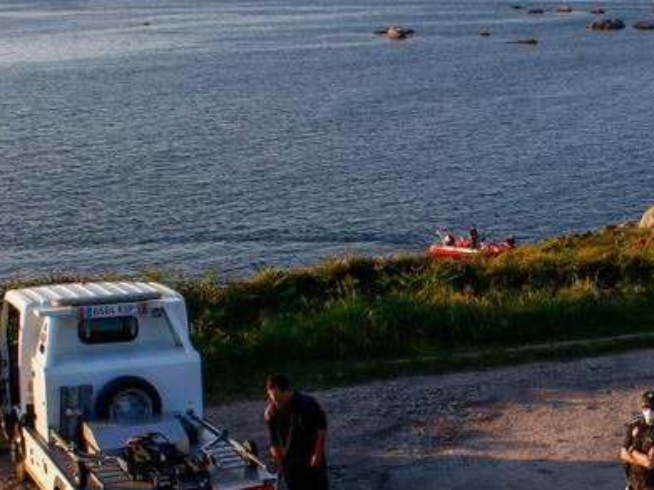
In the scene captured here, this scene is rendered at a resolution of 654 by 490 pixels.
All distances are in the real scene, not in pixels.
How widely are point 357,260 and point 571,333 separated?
23.1ft

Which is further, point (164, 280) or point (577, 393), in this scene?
point (164, 280)

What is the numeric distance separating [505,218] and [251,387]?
32050mm

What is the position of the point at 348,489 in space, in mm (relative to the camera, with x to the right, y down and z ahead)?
(230, 2655, 15196)

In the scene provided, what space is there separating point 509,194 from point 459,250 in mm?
19050

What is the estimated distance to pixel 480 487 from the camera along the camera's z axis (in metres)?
14.9

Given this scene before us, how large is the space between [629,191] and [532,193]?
383cm

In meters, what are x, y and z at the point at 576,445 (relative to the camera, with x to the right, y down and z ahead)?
(2.88, 2.33, 15.93)

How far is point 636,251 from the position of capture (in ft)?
97.2

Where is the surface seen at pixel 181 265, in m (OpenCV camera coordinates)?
(-4.38, 0.66, 44.44)

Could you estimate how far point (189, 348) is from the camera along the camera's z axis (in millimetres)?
15367

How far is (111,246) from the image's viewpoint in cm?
4850

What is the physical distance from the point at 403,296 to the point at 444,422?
5040 mm

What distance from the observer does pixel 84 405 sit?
1492 centimetres

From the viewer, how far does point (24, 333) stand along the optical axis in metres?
15.4

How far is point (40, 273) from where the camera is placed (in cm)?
4554

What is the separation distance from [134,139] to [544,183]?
76.3ft

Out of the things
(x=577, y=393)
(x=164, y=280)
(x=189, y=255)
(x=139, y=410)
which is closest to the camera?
(x=139, y=410)

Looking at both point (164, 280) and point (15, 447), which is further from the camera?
point (164, 280)

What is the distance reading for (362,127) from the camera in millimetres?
73735

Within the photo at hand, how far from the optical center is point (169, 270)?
1703 inches

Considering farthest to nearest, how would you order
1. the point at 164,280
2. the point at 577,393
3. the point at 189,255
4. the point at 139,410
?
the point at 189,255 → the point at 164,280 → the point at 577,393 → the point at 139,410
